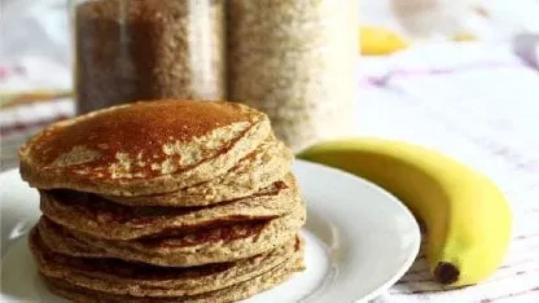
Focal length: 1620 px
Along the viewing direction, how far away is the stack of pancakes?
64.2 cm
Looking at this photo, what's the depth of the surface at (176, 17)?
82.0 cm
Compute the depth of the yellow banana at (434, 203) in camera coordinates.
73.3 cm
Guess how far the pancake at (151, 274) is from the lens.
65.7 cm
